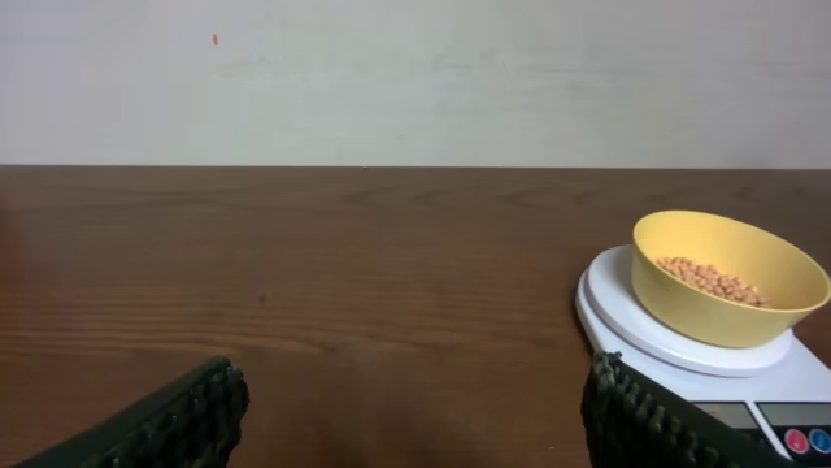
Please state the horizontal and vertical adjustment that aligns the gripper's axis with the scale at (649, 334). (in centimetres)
Shift 16.2 centimetres to the right and 12.1 centimetres down.
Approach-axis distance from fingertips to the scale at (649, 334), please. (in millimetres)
163 millimetres more.
